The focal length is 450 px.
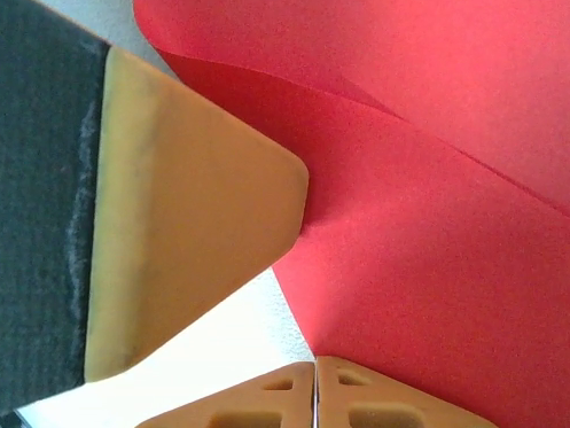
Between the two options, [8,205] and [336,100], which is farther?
[336,100]

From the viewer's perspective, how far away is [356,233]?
0.241 ft

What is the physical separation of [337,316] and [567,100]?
0.167ft

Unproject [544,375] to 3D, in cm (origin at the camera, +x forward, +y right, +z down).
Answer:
(6.0, 3.6, 2.3)

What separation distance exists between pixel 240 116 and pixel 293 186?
0.062 ft

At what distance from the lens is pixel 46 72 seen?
0.137ft

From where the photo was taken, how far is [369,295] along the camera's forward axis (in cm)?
7.6

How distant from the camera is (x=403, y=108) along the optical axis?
6.2 cm

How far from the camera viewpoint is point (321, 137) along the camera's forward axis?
0.234 ft

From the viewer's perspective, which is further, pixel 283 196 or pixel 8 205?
pixel 283 196

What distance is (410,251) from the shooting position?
68mm

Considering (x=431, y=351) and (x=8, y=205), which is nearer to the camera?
(x=8, y=205)

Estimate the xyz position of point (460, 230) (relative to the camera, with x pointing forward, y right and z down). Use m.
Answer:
(0.062, 0.025, 0.002)

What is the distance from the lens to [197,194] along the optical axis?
0.173ft

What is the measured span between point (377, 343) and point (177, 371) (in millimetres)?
77

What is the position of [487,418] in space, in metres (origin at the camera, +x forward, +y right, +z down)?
(0.068, 0.031, 0.032)

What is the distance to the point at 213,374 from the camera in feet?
0.401

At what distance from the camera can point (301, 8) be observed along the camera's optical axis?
67 millimetres

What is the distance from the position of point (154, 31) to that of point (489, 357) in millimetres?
83

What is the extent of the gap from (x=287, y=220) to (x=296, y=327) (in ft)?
0.104
